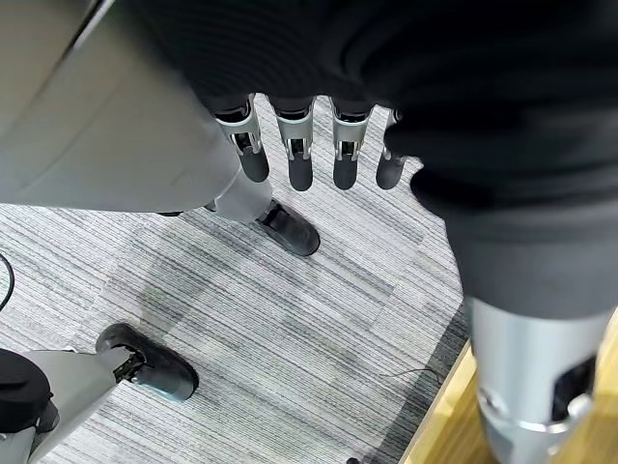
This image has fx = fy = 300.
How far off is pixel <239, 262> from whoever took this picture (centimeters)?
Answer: ~55.3 cm
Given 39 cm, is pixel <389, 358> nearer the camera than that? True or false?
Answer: False
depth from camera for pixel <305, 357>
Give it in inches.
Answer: ~22.5 in
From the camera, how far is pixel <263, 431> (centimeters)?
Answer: ~56.7 cm
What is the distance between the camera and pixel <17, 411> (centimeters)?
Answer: ~22.2 cm
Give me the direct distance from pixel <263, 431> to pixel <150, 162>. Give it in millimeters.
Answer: ~584 mm
